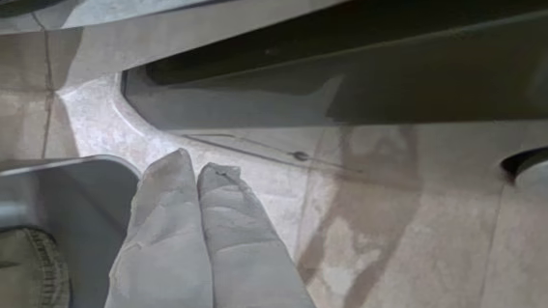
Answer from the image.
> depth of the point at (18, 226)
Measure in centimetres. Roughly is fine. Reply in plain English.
Measured from the camera, the point at (18, 226) is 61 cm away.
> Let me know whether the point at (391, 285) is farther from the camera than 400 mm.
Yes
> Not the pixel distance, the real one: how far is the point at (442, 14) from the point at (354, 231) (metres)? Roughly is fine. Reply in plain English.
Going straight from the point at (442, 14) to the point at (354, 231) covers 0.59 m.
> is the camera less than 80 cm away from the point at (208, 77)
Yes
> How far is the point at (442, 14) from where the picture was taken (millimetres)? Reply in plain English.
The camera is separated from the point at (442, 14) by 294 mm.
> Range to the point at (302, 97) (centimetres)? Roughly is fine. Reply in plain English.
From the lens, the point at (302, 97) is about 42 cm away.
